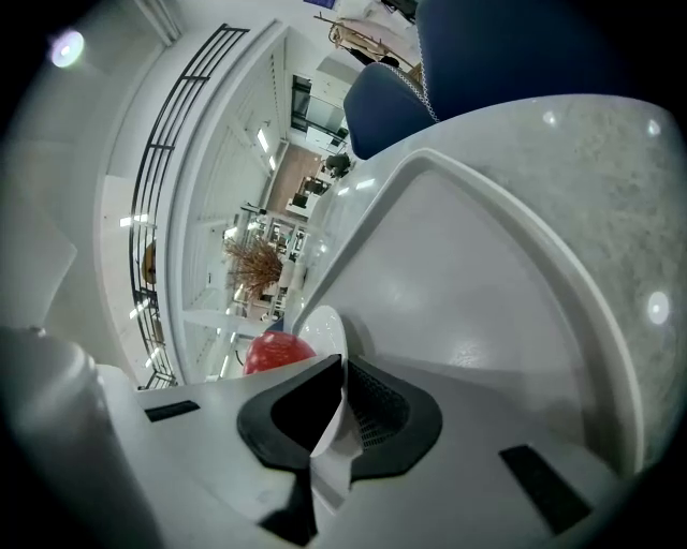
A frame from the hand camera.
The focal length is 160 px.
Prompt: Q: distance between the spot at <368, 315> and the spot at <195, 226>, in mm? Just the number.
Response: 3508

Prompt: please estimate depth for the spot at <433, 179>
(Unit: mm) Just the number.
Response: 100

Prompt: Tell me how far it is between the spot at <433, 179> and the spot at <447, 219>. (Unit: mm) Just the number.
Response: 39

